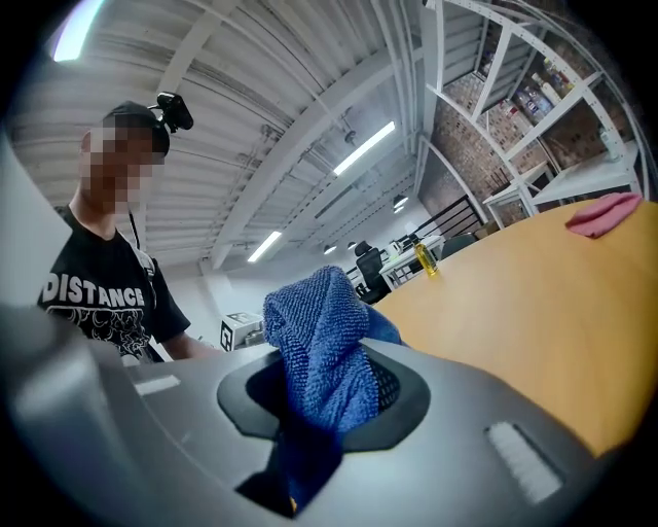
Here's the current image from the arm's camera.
### The surface at (273, 362) is how far from the camera?
a) 0.01 metres
b) 0.02 metres
c) 0.07 metres
d) 0.04 metres
c)

### the depth at the surface at (363, 200)?
a) 4.77 metres
b) 7.22 metres
c) 3.15 metres
a)

### which one closer to camera, the surface at (341, 252) or the surface at (448, 156)?
a) the surface at (341, 252)
b) the surface at (448, 156)
b)

### Say the depth of the surface at (203, 269).
a) 4.86 metres
b) 3.07 metres
b)

